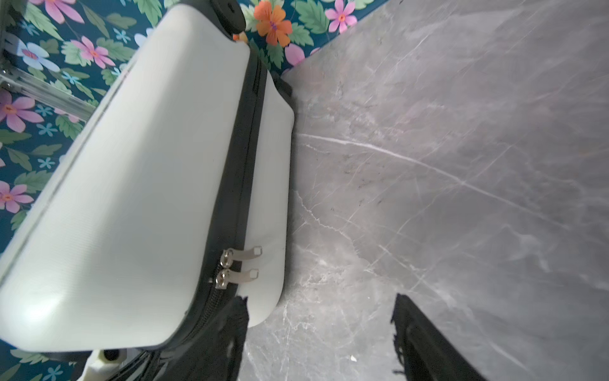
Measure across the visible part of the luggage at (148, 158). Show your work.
Actual size ≈ 26.8 cm
Endpoints: (136, 347), (157, 26)
Size in the image = √((157 − 136)² + (347 − 26)²) = 322 px
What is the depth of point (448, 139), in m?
0.227
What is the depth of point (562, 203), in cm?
16.2
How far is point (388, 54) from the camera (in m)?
0.320
